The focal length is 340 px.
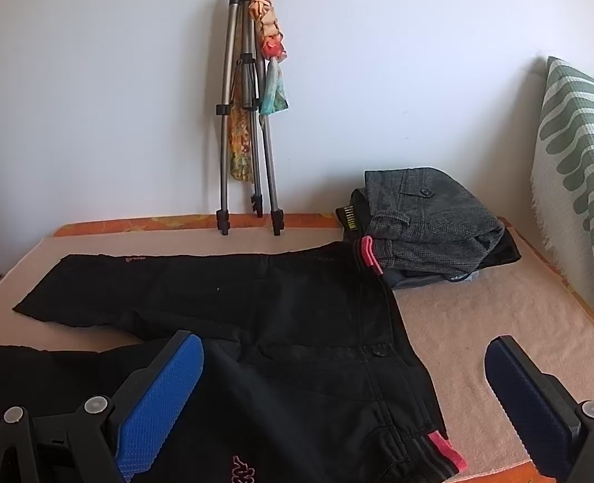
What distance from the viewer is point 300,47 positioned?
682mm

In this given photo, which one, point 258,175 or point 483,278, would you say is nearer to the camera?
point 483,278

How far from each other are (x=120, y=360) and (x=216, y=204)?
1.757 feet

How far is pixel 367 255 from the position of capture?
1.774 ft

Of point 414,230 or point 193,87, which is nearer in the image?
point 414,230

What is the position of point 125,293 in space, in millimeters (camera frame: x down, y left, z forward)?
(84, 286, 523)

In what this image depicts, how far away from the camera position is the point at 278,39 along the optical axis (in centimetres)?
58.1

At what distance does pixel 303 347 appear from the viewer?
1.438 ft

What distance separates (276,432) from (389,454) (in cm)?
11.8

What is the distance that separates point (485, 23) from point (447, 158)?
378 mm

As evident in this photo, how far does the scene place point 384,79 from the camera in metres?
0.726

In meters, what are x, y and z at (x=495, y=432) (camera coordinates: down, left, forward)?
(0.220, -0.217, 0.306)

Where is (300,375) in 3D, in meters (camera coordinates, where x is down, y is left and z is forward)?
(0.160, -0.002, 0.398)

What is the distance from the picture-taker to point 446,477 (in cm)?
25.4

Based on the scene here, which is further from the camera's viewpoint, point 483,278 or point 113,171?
point 113,171

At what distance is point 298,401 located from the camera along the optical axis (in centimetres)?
36.6

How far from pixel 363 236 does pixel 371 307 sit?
0.420 feet

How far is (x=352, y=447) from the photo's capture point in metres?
0.313

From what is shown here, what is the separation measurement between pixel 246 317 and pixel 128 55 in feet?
2.108

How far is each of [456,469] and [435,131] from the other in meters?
0.756

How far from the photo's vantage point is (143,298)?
51.3cm

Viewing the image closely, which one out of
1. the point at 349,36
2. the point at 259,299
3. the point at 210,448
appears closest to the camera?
the point at 210,448

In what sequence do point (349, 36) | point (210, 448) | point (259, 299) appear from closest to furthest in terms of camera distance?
point (210, 448) → point (259, 299) → point (349, 36)
